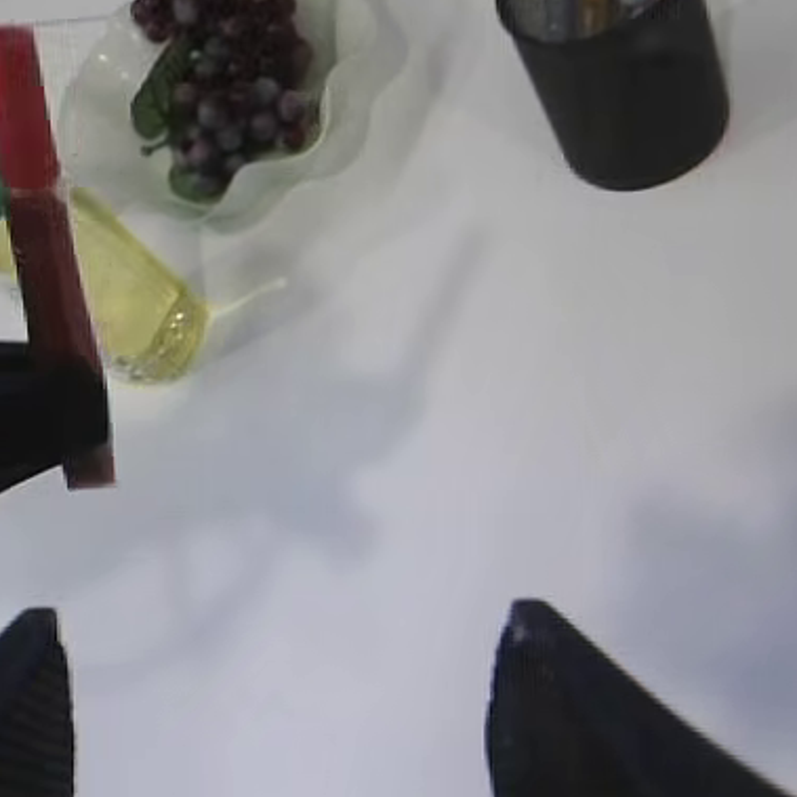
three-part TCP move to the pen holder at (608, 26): 6.0 in right; 1.6 in up; 14.8 in forward
